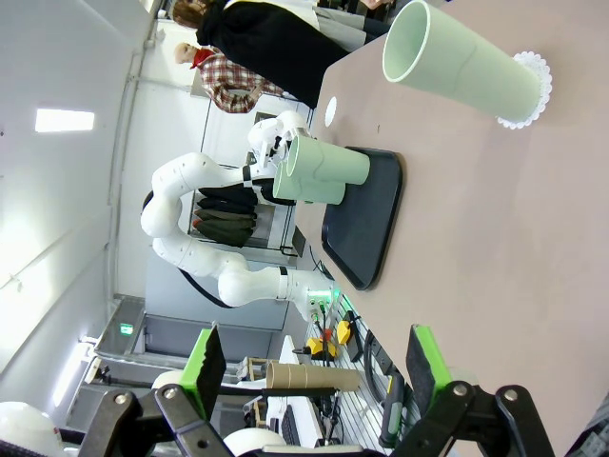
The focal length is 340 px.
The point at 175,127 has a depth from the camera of 160 inches.
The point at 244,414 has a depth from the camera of 135 inches.
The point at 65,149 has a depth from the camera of 101 inches.
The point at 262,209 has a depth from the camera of 189 inches.
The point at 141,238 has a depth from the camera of 175 inches.
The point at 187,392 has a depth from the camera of 4 inches.
